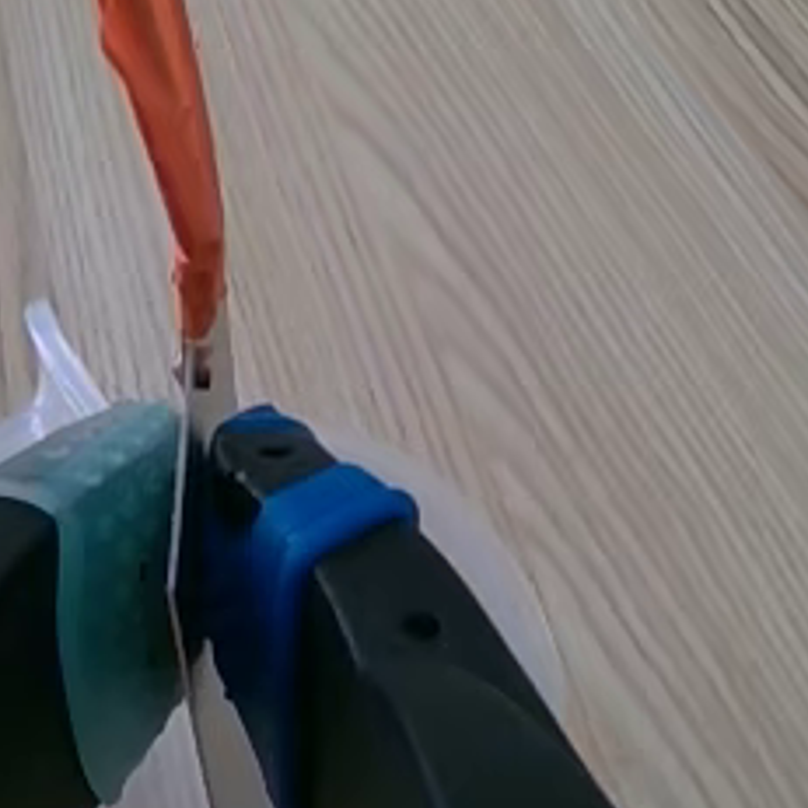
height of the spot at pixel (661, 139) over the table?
0.0 cm.
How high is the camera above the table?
22.8 cm.
